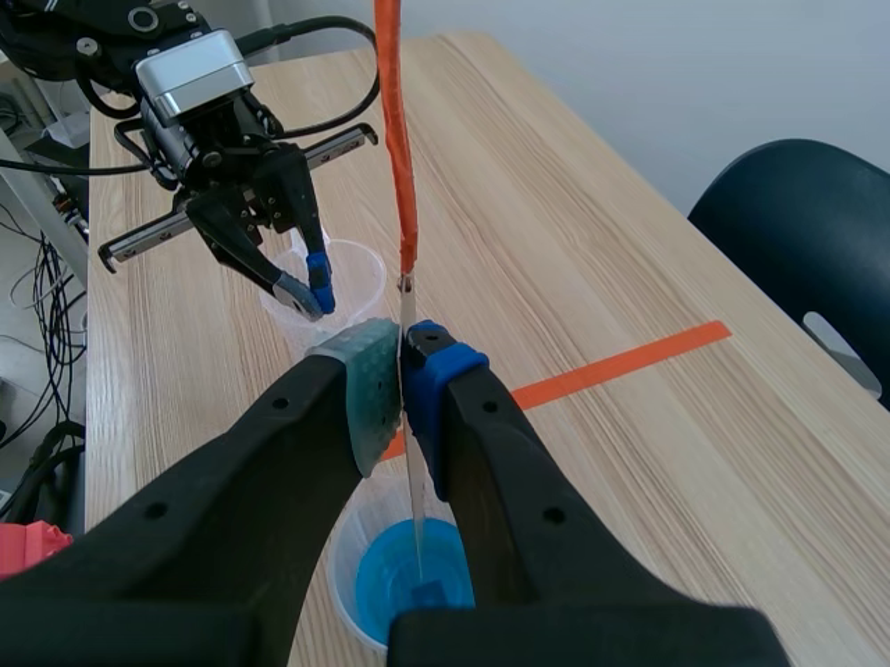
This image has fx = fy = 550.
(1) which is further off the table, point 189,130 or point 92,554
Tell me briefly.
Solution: Point 92,554 is higher.
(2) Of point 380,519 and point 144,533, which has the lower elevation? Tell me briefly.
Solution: It's point 380,519.
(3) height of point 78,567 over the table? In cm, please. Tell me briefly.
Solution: It's 32.3cm up.
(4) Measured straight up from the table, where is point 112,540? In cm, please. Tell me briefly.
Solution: Its height is 32.1cm.
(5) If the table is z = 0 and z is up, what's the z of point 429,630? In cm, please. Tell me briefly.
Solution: It's 33.3cm up.
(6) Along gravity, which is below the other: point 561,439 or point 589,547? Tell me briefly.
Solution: It's point 561,439.
